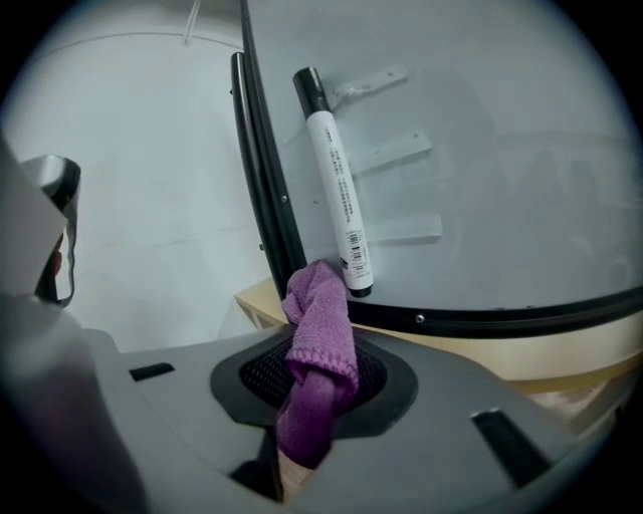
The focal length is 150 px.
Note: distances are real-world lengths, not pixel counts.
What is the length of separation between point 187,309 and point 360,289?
1.756ft

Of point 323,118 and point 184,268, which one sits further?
point 184,268

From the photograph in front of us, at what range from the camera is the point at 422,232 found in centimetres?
7.0

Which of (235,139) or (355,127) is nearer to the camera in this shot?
(355,127)

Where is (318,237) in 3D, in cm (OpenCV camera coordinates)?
(-0.1, -1.1, 11.1)

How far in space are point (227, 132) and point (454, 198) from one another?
743 mm

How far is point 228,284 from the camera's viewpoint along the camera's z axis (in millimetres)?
473

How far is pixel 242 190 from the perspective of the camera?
0.517 m

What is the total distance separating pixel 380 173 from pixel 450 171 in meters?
0.036

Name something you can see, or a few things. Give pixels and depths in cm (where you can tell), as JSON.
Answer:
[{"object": "marker", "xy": [337, 192], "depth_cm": 7.9}, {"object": "cloth", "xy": [319, 336]}]

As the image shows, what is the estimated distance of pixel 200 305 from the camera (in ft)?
1.301

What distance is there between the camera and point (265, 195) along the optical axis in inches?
4.95

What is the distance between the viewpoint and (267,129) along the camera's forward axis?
0.354ft

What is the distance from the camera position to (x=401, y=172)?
0.068 meters

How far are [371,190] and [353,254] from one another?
0.126 feet

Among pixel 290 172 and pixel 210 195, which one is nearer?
pixel 290 172

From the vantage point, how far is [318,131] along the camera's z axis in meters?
0.073

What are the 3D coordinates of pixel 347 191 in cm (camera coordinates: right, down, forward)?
(1.5, -3.3, 7.9)
